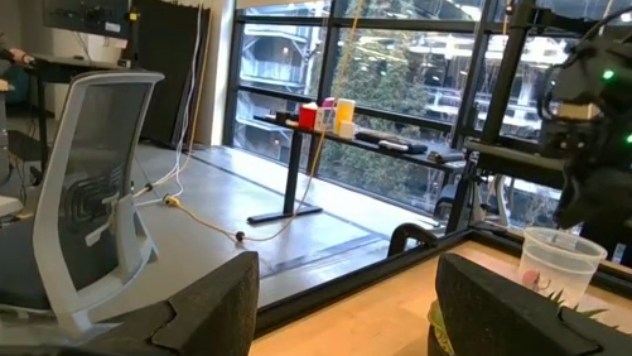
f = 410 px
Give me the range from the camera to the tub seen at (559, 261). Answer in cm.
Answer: 48
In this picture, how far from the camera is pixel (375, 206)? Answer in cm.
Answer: 354
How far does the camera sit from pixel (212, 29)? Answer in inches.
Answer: 158
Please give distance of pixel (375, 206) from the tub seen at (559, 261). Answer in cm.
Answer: 306
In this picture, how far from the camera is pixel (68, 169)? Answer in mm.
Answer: 843
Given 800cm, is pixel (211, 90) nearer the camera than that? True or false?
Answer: true
